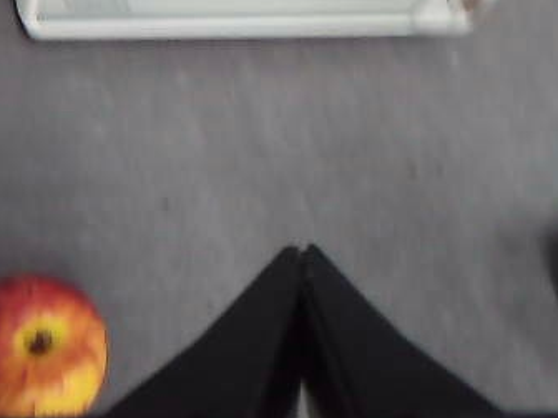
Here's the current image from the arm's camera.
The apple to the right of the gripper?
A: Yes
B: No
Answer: B
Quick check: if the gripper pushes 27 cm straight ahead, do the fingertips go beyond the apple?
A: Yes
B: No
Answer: A
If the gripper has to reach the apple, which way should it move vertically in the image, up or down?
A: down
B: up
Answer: A
